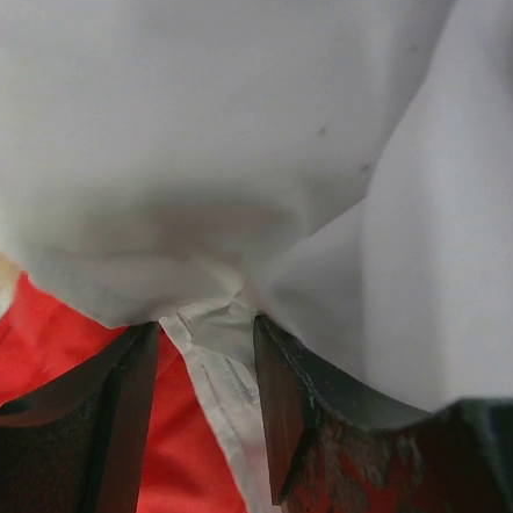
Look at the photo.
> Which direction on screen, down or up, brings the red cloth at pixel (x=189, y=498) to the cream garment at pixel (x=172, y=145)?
up
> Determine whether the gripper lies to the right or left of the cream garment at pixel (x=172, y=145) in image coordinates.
right
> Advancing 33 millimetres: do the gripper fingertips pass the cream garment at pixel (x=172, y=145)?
no
